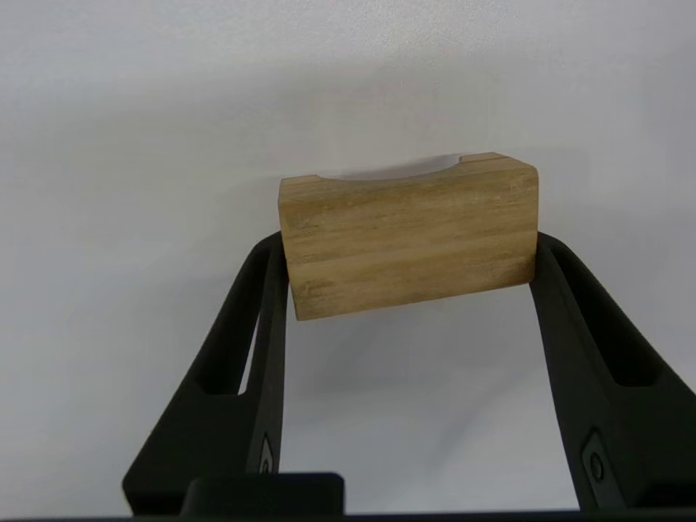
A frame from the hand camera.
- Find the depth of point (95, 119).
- 0.132 metres, roughly.
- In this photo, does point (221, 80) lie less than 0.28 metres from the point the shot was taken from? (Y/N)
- Y
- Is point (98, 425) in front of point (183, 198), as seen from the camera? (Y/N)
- N
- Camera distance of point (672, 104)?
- I'd estimate 0.139 metres.
